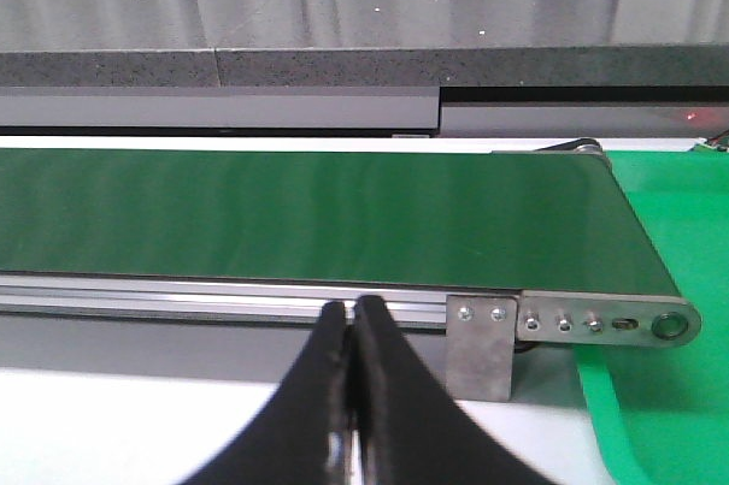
If we only count the gripper's forward direction, how far is the green tray near (663, 406) from the fingertips (centimetres)? Roughly is fine. 15cm
I'm aiming for the green tray near (663, 406): left or right from here? Right
